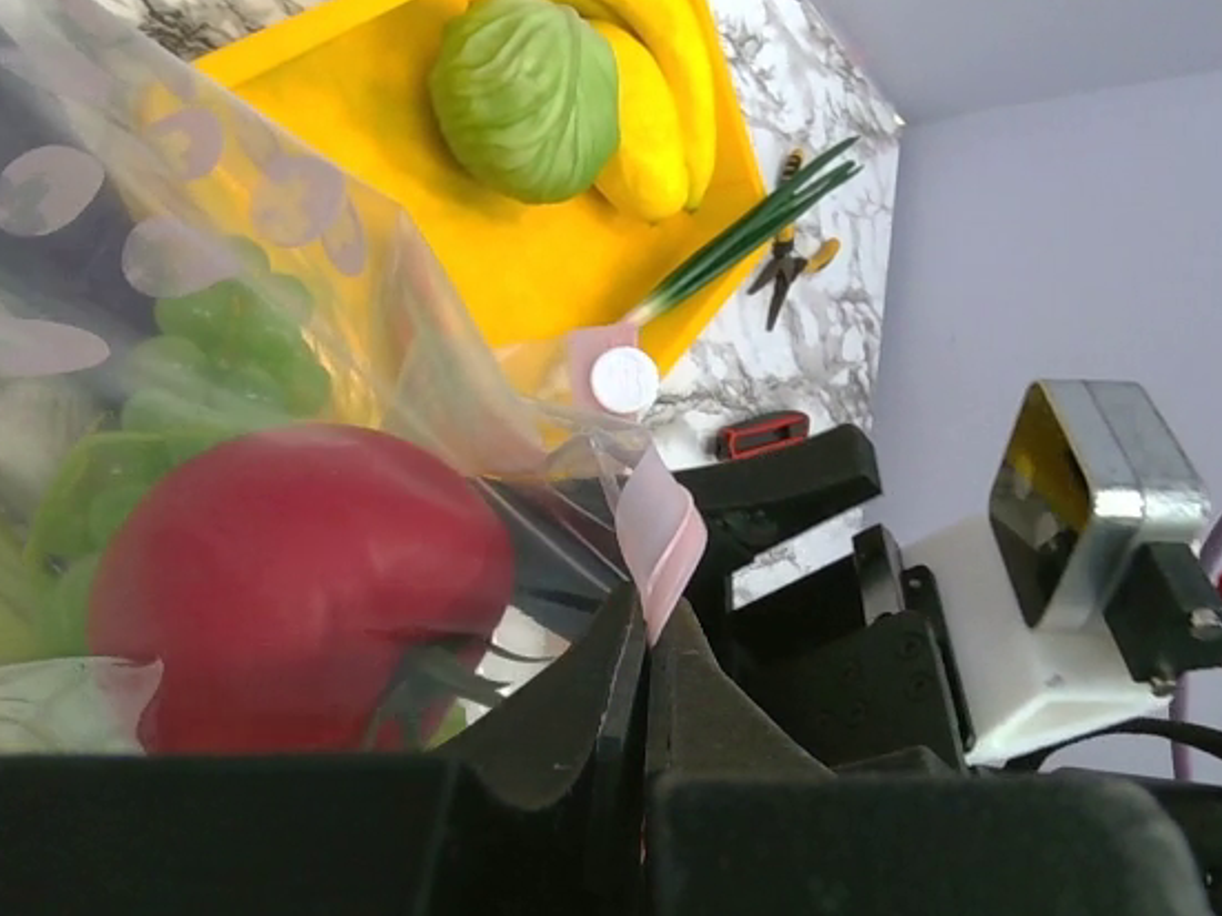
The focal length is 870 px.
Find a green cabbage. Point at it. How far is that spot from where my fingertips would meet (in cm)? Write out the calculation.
Where the fingertips would meet: at (647, 615), depth: about 14.9 cm
Green cabbage: at (524, 83), depth: about 40.1 cm
Forward = object depth - fingertip depth = 40.1 - 14.9 = 25.2 cm
Right of the fingertips: about -6.8 cm
Down from the fingertips: about -21.5 cm
Total distance = sqrt(forward^2 + right^2 + down^2) = sqrt(25.2^2 + (-6.8)^2 + (-21.5)^2) = 33.8 cm
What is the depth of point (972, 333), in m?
0.943
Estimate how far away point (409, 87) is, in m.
0.436
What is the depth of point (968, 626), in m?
0.196
